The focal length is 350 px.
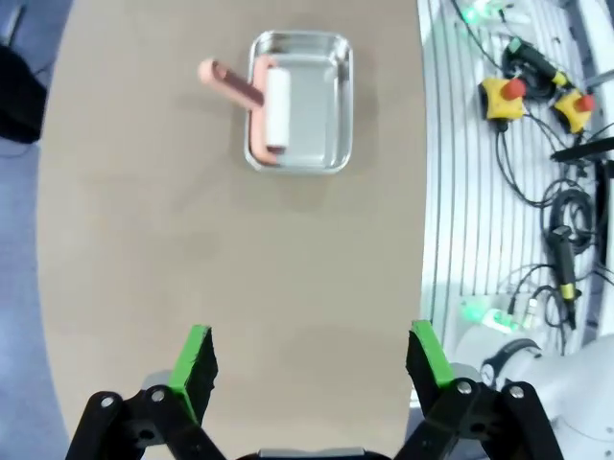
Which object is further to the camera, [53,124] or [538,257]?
[538,257]

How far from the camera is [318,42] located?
414 millimetres

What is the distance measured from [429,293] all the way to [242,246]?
0.37m

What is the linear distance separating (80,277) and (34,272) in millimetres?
1187

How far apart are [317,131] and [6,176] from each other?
161.3cm

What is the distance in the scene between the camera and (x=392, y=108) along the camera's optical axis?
462 millimetres

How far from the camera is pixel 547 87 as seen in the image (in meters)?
0.61

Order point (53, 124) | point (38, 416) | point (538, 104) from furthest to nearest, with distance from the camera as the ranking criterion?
point (38, 416)
point (538, 104)
point (53, 124)

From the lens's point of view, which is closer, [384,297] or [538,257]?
[384,297]

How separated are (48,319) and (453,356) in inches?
29.23

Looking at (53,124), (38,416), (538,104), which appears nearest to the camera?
(53,124)

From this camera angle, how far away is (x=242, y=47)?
0.44 m

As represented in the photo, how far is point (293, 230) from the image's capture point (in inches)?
18.16

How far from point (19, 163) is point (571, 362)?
1.95 meters

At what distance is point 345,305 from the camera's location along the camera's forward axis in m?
0.47

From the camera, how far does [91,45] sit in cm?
42.5

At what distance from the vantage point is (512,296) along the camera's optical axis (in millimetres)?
632

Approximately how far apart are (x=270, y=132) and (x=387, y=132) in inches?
6.61

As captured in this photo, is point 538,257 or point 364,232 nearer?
point 364,232

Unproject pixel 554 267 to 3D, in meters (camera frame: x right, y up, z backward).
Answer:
(0.557, -0.073, -0.645)

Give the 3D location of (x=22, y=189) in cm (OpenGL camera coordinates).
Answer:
(-129.0, 21.1, -120.6)

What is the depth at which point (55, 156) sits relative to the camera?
1.412 ft

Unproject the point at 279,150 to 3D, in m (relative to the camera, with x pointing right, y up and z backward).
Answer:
(-0.034, 0.111, -0.448)
